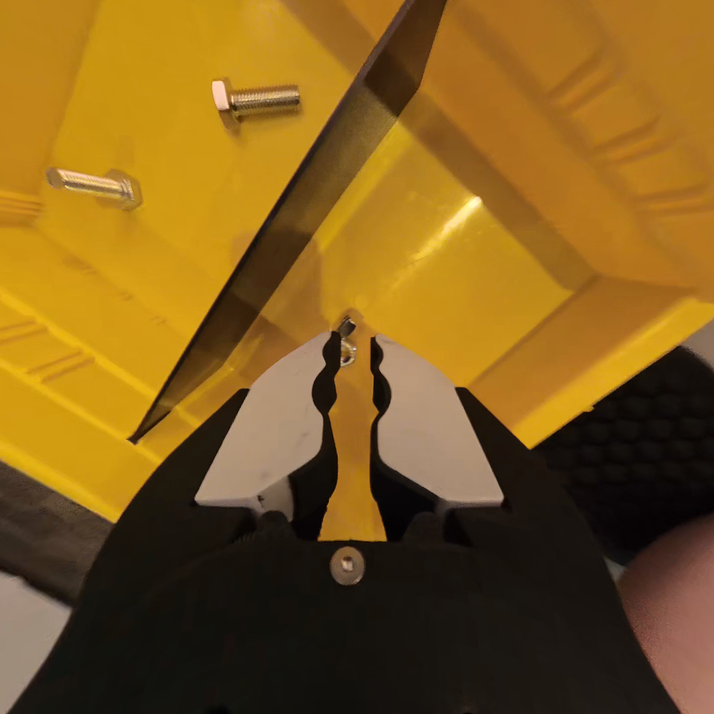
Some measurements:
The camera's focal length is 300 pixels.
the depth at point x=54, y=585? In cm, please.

Maybe 166.7cm.

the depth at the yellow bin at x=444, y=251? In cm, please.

Maybe 16.1cm.

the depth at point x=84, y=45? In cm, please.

Maybe 14.0cm.

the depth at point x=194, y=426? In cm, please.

Maybe 15.3cm.

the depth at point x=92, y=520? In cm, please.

Maybe 142.5cm.

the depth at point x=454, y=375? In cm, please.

Maybe 18.7cm.

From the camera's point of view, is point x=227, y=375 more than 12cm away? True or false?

true

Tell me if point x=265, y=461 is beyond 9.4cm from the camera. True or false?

false

